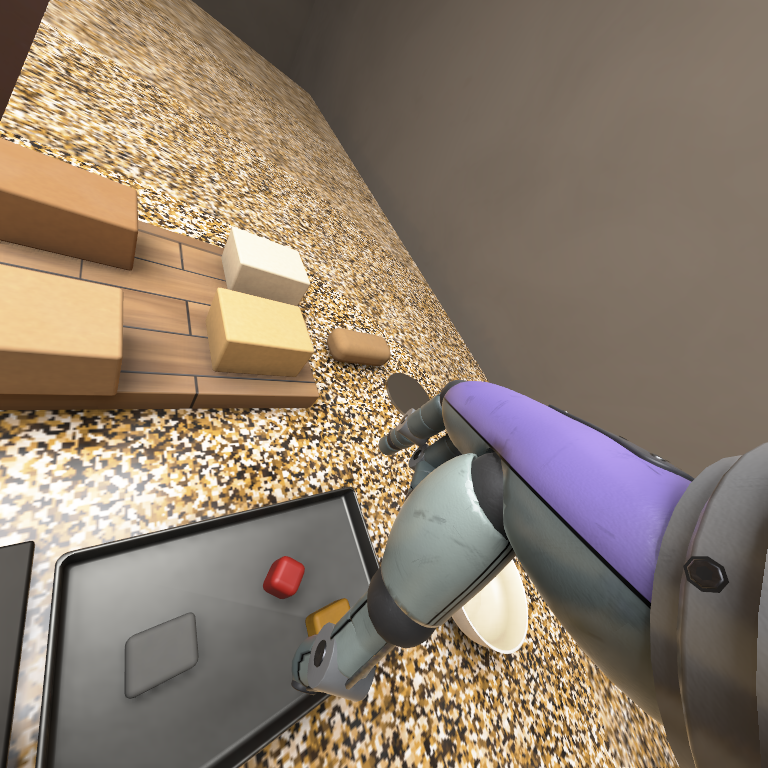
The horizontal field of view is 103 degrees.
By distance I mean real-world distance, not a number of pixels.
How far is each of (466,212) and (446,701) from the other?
111.1 cm

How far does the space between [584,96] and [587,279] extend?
458 millimetres

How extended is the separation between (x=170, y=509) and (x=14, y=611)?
85 mm

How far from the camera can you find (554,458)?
65 mm

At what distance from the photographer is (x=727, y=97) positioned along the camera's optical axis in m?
0.575

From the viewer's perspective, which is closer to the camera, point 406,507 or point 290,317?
point 406,507

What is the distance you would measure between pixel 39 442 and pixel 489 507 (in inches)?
12.06

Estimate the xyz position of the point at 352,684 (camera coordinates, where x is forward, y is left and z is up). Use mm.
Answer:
(93, 10, -91)

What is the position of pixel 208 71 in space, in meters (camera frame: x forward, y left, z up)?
(0.865, 0.498, 0.887)

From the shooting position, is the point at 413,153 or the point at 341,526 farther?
the point at 413,153

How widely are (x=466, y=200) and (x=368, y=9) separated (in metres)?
1.262

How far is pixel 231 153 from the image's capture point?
25.89 inches

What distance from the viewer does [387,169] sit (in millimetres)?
1259

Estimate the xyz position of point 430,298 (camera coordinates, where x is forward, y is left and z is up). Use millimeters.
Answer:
(894, -136, 251)

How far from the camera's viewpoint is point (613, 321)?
0.686m

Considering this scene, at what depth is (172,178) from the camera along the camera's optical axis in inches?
19.03

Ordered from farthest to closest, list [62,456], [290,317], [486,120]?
[486,120], [290,317], [62,456]

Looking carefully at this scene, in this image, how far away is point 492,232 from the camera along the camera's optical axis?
908mm

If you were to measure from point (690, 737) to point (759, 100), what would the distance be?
0.986 metres

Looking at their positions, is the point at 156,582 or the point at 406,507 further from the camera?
the point at 156,582

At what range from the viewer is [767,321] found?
0.529m

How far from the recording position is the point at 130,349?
26.4 cm

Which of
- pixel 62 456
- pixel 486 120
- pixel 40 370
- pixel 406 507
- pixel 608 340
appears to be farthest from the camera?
pixel 486 120
